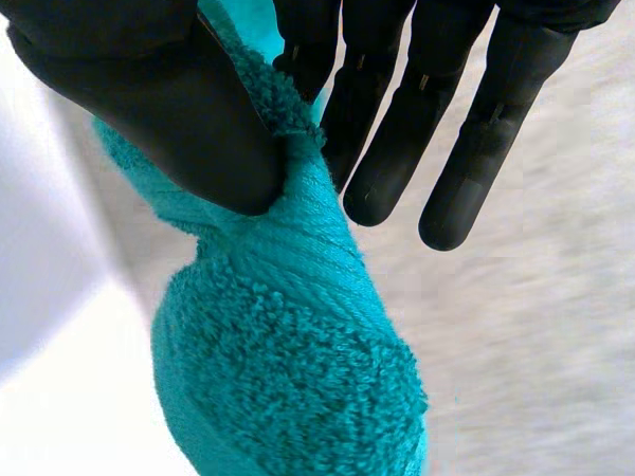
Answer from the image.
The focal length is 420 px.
Now find how far the spot at pixel (530, 275) is from the spot at pixel (588, 300). Answer in cm.
Answer:
It comes to 9.3 cm.
From where this photo was taken, how far away is the spot at pixel (49, 306), in cm?
Answer:
It's about 42.0 cm away.
I'd like the distance from the camera to the spot at pixel (62, 138). Answer in cm.
Answer:
It's roughly 57.3 cm from the lens.
How far apart are the spot at pixel (62, 138) and the spot at pixel (43, 303) in real space, point to point, in cm?
Answer:
Somewhere around 27.0 cm.
distance camera the spot at pixel (588, 300)
Answer in cm.
Answer:
Estimated at 59.0 cm.
